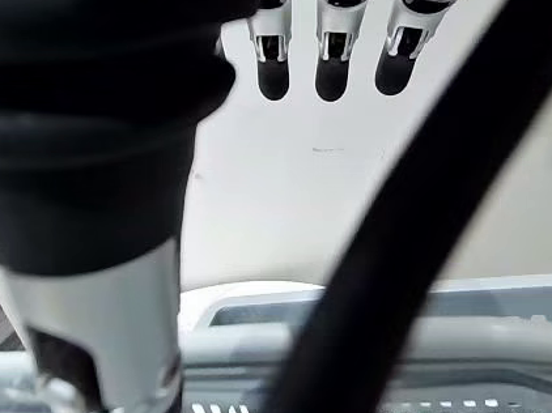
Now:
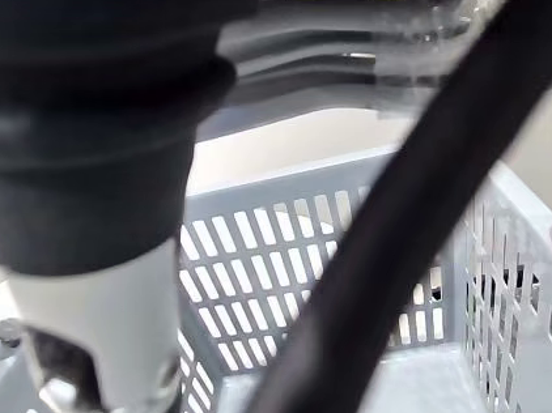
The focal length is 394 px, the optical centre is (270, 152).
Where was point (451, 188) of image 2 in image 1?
on the gripper
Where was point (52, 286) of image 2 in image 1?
on the gripper
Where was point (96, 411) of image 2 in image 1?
on the gripper
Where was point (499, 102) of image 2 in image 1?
on the gripper
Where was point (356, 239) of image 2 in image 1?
on the gripper
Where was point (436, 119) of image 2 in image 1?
on the gripper
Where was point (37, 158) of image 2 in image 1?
on the gripper
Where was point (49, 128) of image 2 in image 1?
on the gripper
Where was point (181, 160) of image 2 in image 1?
on the gripper
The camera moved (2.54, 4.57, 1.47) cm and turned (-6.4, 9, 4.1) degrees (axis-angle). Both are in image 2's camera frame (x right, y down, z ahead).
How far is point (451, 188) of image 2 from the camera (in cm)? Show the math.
Same point in image 1: it moves with the camera, so can't triangulate
Estimated depth ≈ 4.9 cm
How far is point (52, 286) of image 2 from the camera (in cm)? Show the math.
Same point in image 1: it moves with the camera, so can't triangulate
Estimated depth ≈ 6.5 cm
